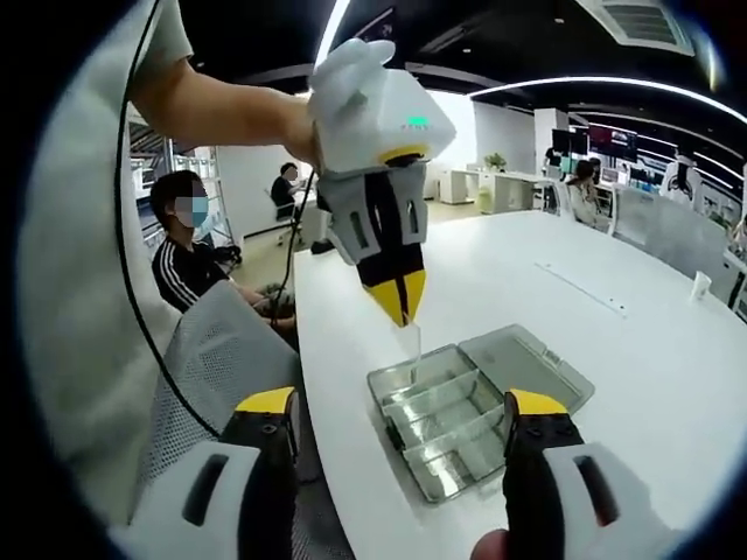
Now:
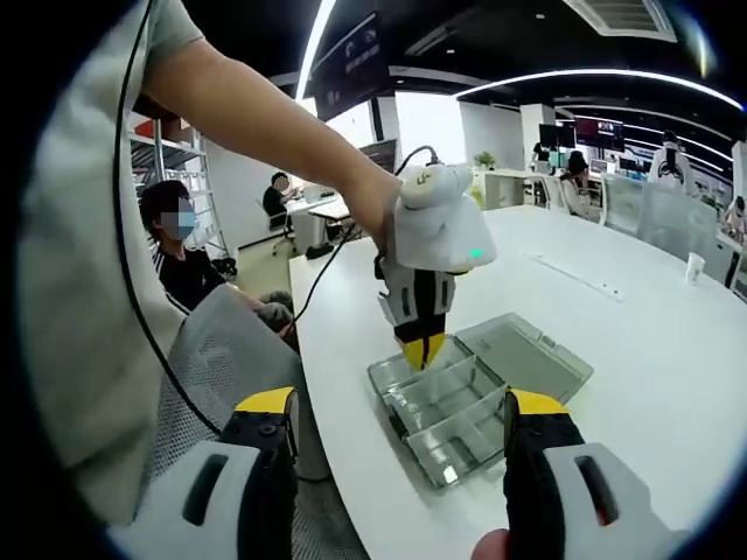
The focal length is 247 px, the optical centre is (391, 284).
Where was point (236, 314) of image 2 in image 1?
[235, 311]
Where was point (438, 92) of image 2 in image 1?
[453, 91]
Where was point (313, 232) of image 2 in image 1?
[320, 227]
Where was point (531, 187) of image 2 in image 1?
[541, 191]
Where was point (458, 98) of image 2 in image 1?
[472, 98]
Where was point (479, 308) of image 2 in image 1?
[484, 317]
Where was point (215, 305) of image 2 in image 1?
[213, 301]
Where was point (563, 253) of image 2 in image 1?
[571, 264]
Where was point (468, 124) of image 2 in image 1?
[481, 124]
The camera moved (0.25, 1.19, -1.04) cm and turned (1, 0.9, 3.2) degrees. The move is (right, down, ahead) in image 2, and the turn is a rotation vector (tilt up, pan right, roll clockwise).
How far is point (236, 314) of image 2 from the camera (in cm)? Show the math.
Match in image 1: (235, 311)
Lens distortion: too large to triangulate
Depth ≈ 28.9 cm
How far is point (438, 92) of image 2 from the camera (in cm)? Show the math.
Match in image 1: (453, 91)
Lens distortion: too large to triangulate
Depth ≈ 382.2 cm
